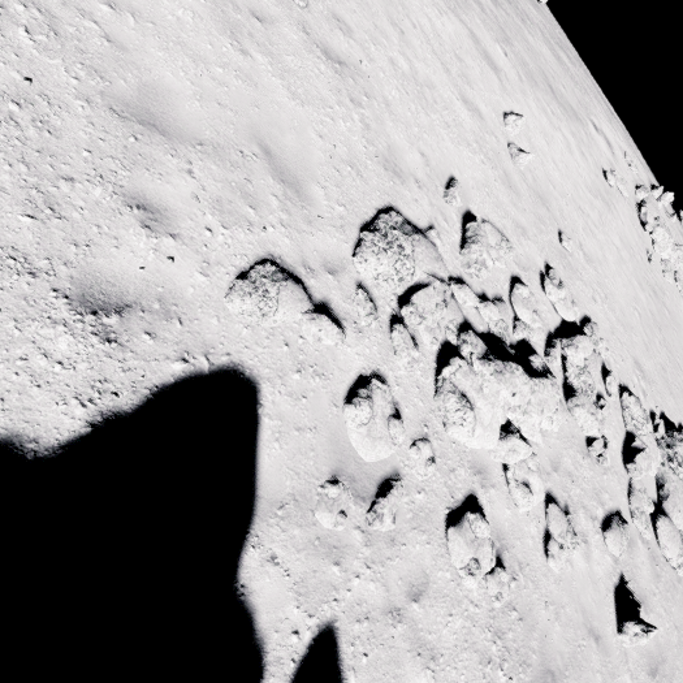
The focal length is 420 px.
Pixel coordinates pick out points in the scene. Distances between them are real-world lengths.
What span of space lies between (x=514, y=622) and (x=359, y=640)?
118 inches

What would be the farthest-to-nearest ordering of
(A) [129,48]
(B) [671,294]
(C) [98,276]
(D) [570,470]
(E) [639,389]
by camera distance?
(B) [671,294] > (E) [639,389] > (D) [570,470] > (A) [129,48] > (C) [98,276]

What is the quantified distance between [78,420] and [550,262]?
34.7ft

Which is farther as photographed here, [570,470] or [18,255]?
[570,470]

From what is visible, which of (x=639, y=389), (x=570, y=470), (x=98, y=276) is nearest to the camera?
(x=98, y=276)

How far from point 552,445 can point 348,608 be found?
549 centimetres

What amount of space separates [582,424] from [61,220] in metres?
9.70

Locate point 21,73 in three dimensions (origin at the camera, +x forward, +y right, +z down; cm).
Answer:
(369, -298, -250)

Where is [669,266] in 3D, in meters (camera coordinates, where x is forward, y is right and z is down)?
(17.42, 13.41, -3.12)

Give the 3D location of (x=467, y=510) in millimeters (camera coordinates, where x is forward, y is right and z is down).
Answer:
(6019, 1768, 2372)

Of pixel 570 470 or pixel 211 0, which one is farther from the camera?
pixel 570 470

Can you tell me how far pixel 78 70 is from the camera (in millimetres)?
4054

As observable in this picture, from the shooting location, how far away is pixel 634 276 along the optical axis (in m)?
14.4

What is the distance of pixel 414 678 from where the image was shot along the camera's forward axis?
4837mm

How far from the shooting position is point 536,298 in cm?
947

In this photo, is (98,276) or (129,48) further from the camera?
(129,48)

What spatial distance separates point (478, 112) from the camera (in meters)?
10.3

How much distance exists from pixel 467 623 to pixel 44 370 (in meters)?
5.76

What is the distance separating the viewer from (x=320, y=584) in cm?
436

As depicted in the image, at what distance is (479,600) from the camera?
585 cm

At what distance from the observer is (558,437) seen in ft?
27.7

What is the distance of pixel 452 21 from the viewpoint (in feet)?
35.9

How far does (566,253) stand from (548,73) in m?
8.09
